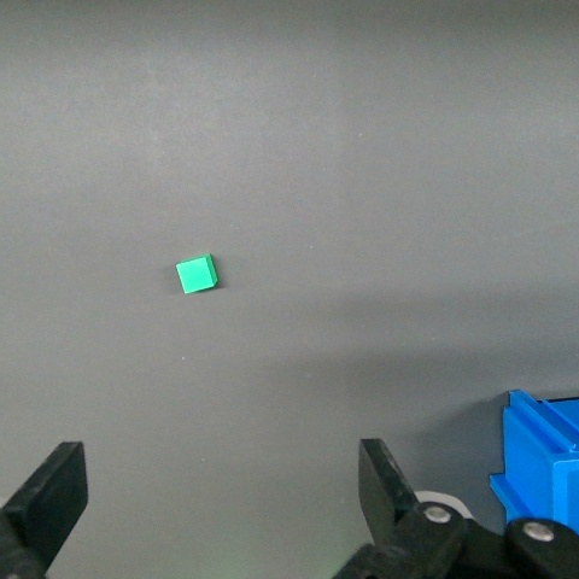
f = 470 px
In reality, the green cube located at <197, 275> is 44 mm wide.
The distance separating the green cube located at <197, 275> and the blue bin located at <569, 471> is roughly 424 mm.
Looking through the camera, the green cube located at <197, 275> is about 533 mm away.
